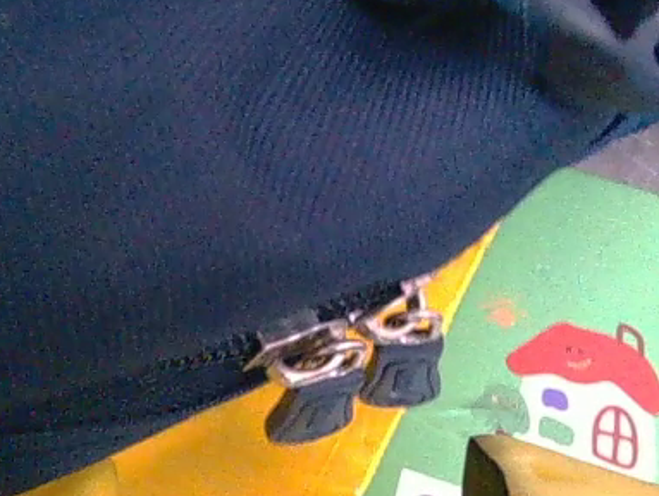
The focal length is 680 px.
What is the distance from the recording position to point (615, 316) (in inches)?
6.40

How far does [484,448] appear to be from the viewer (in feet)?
0.29

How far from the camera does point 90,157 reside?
0.167 ft

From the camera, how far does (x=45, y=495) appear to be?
0.245 ft

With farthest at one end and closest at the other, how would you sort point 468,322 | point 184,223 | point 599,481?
point 468,322, point 599,481, point 184,223

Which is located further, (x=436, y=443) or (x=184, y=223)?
(x=436, y=443)

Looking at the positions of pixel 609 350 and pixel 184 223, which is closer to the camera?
pixel 184 223

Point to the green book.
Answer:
[635, 293]

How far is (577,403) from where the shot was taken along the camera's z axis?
152mm

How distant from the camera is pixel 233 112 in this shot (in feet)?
0.18

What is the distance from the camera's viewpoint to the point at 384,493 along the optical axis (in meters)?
0.14

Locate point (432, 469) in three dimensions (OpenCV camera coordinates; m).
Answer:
(0.021, 0.045, 0.141)

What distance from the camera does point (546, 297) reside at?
16.2 centimetres

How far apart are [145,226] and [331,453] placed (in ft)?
0.31

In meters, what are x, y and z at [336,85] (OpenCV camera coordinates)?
(0.001, -0.014, 0.057)

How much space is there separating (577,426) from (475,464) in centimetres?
6.8

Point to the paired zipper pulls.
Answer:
[351, 374]
